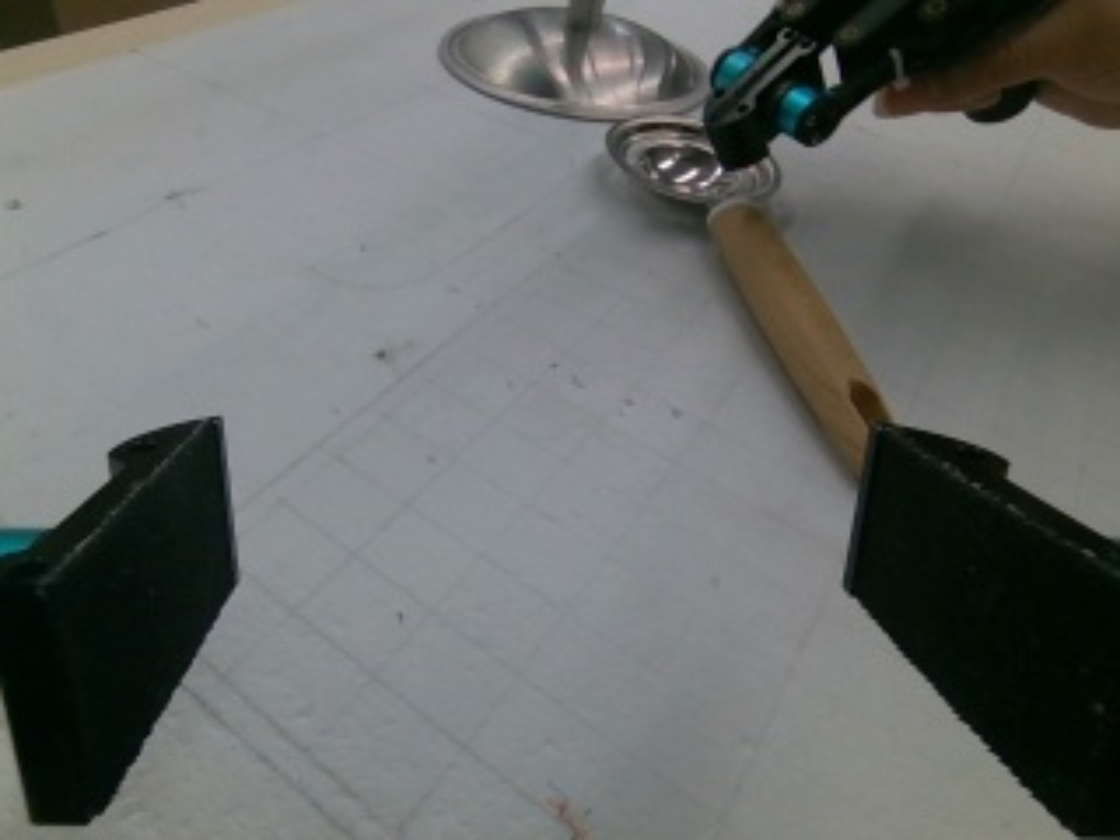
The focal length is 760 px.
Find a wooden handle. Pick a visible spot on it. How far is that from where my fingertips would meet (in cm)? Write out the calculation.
Where the fingertips would meet: at (530, 470), depth ≈ 11.4 cm
Wooden handle: at (824, 365), depth ≈ 23.0 cm
Ahead = object depth − fingertip depth = 23.0 − 11.4 = 11.6 cm
Right of the fingertips ≈ 9.9 cm
Down from the fingertips ≈ -2.4 cm
Distance = √(ahead² + right² + down²) = √(11.6² + 9.9² + (-2.4)²) = 15.4 cm
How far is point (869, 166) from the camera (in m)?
0.379
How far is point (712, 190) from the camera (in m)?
0.320
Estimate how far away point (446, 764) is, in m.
0.146
